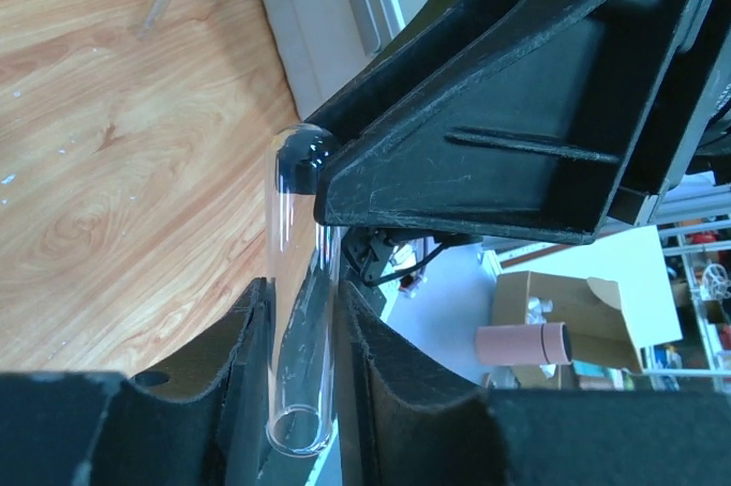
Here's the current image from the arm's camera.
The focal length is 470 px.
(1) How far does the camera sit from the test tube located at 302,242?
A: 6.3 centimeters
B: 23.2 centimeters
C: 12.1 centimeters
Solution: C: 12.1 centimeters
